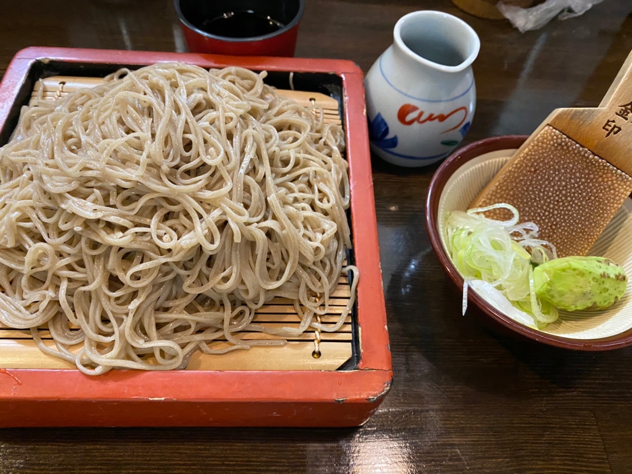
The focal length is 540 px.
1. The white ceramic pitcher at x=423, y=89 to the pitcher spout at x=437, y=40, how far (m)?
Around 0.043 m.
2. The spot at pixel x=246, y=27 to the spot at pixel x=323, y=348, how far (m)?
Around 0.241 m.
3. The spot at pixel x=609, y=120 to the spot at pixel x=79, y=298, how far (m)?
Around 0.291 m.
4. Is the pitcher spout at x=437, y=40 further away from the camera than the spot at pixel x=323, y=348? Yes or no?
Yes
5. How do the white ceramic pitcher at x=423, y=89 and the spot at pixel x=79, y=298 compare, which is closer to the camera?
It's the spot at pixel x=79, y=298.
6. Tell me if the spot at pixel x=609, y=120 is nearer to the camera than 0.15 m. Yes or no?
No
